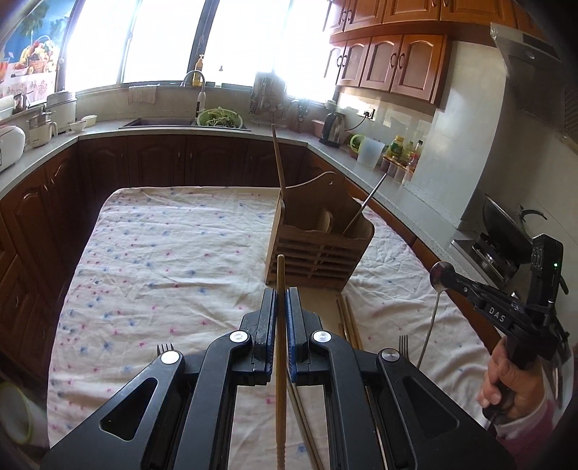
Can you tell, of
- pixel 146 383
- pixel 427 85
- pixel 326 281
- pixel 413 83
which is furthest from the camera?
pixel 413 83

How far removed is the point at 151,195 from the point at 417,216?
0.834m

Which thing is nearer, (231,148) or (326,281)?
(326,281)

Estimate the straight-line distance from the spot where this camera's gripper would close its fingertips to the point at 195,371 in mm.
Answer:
77

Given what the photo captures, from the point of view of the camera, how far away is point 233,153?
1208 millimetres

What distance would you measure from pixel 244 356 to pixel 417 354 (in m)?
0.372

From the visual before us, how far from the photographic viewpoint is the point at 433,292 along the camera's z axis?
430mm

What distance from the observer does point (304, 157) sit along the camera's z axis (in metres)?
1.320

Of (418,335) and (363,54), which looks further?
(363,54)

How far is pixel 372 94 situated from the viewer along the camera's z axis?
1238 millimetres

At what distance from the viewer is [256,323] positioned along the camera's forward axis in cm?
8.5

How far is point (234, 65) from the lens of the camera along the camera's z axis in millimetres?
1415

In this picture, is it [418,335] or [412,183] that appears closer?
[418,335]

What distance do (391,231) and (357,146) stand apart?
0.683 m

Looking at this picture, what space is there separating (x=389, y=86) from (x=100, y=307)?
1454 millimetres

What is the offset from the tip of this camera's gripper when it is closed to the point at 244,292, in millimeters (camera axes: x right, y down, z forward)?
(-52, 51, 211)

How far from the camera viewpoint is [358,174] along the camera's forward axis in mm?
912

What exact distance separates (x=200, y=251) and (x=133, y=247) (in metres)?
0.135

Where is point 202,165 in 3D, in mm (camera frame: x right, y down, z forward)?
(-437, -419, 1192)

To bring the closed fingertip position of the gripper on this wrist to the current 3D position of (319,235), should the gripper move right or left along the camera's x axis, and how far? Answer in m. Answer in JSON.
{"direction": "right", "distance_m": 0.059}

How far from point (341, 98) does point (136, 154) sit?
182.5 cm

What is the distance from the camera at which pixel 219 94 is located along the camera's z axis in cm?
139.7

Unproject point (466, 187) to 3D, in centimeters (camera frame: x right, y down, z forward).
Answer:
(77.5, -20.8, 65.8)

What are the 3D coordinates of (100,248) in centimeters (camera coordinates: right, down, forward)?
(-33.9, 2.2, 32.6)

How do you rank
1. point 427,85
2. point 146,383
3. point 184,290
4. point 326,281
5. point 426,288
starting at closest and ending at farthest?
point 146,383 < point 184,290 < point 326,281 < point 426,288 < point 427,85

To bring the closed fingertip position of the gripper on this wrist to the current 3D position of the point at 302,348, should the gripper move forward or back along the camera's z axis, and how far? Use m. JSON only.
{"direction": "back", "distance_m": 0.060}

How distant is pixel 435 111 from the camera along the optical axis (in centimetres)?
74.4
